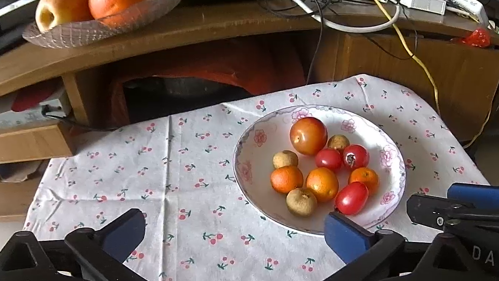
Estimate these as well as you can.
Input: If a horizontal line sweeps down the photo from its top edge, which would it touch first, the cherry tomato @ (351, 200) or the large tomato @ (309, 133)?
Output: The large tomato
Input: Suppose the image is mirrored top-to-bottom; is the cherry tomato @ (351, 200) then positioned lower in it than the large tomato @ (309, 133)?
Output: No
Input: In an upside-down mirrored copy of this picture, flipped only top to bottom, which half holds the part of the cherry-print cloth @ (166, 167): right or left?
Output: Left
